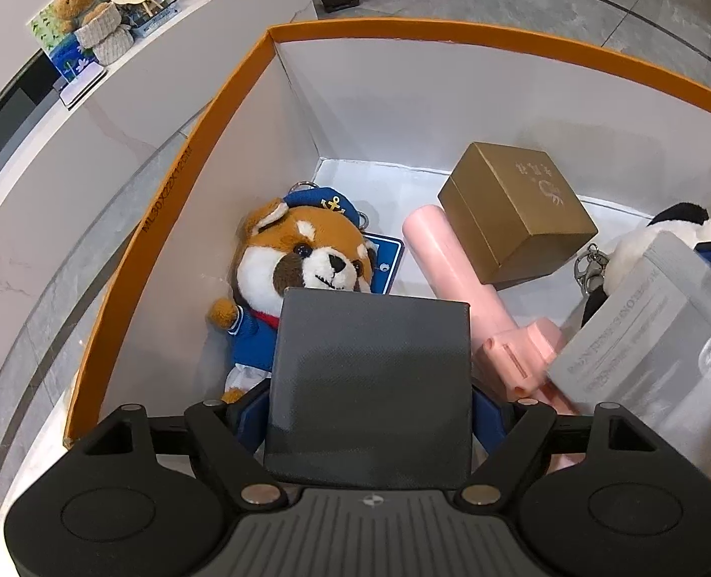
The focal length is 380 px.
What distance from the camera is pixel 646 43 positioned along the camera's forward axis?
817mm

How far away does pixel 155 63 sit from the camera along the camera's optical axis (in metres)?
0.778

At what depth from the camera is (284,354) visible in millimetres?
127

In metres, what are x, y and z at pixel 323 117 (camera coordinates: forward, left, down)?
(0.218, 0.021, -0.107)

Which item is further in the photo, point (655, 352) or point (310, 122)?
point (310, 122)

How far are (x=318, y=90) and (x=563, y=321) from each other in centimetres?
19.2

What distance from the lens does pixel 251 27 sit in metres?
0.918

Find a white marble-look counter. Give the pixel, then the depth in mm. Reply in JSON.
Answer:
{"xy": [194, 61], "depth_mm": 868}

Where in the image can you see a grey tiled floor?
(597, 11)

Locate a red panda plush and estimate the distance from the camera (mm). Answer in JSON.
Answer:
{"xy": [299, 256], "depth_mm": 165}

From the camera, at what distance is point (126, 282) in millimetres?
116

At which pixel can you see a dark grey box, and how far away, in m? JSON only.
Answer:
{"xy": [370, 371], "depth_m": 0.123}

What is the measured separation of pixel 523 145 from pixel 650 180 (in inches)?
3.32

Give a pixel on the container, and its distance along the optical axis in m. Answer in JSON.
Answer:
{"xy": [421, 28], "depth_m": 0.139}

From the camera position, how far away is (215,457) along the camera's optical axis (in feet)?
0.239

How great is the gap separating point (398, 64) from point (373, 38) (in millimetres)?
19

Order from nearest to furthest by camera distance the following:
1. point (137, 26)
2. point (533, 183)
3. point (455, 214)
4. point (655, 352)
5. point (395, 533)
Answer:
point (395, 533) → point (655, 352) → point (533, 183) → point (455, 214) → point (137, 26)

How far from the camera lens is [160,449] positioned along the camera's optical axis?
3.29 inches

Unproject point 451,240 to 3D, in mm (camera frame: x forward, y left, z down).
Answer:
(189, -49, -25)

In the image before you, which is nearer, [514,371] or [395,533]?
[395,533]

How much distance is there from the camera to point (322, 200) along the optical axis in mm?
189

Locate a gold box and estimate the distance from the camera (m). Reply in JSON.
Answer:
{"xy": [515, 216], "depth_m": 0.146}

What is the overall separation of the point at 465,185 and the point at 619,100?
9.4 centimetres
